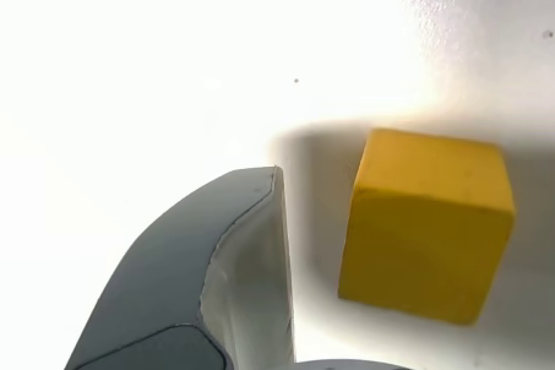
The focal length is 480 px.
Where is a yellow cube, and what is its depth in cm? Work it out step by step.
Pixel: (433, 212)
Edge pixels: (350, 207), (507, 241)
Apparent size = √((507 - 350)² + (241 - 207)²) = 161 px
Actual size ≈ 3.8 cm
Distance from the camera = focal length · actual size / apparent size = 480 · 3.8 / 161 = 11.3 cm
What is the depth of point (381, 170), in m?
0.126
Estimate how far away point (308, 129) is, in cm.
16.1
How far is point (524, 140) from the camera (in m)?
0.143
